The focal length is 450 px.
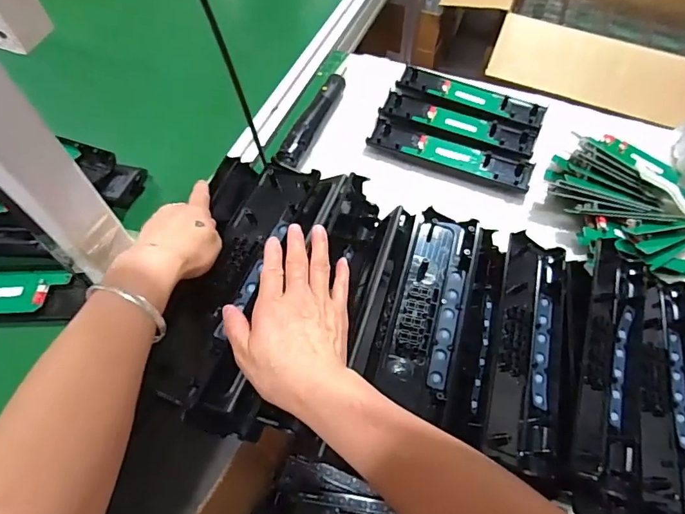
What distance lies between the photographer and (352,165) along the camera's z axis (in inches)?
26.61

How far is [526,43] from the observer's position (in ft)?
4.498

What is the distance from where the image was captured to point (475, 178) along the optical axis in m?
0.648

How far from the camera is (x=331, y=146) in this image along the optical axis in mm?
696

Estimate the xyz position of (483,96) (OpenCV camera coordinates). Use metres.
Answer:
(0.234, -0.264, 0.727)

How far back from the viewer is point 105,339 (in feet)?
0.955

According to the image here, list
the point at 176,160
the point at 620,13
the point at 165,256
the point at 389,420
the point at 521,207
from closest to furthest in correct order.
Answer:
the point at 389,420 < the point at 165,256 < the point at 521,207 < the point at 176,160 < the point at 620,13

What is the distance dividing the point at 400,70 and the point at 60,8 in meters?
0.733

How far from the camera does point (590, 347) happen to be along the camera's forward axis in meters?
0.431

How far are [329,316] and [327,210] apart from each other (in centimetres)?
11.7

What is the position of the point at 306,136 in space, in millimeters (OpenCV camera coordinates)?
(-52, -176, 665)

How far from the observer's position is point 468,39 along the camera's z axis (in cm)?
200.2

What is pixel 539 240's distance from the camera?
607mm

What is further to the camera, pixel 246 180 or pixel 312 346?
pixel 246 180

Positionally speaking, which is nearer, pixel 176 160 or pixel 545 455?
pixel 545 455

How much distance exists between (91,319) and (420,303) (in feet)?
0.929

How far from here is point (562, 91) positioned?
1.325 m

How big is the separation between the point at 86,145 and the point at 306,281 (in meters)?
0.422

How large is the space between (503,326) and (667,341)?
0.627 ft

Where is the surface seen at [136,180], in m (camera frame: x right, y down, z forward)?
(-0.282, -0.106, 0.643)

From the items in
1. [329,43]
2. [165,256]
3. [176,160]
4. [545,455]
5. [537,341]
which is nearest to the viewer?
[165,256]

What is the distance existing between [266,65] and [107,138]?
41.9 centimetres

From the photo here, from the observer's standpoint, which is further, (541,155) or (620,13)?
(620,13)
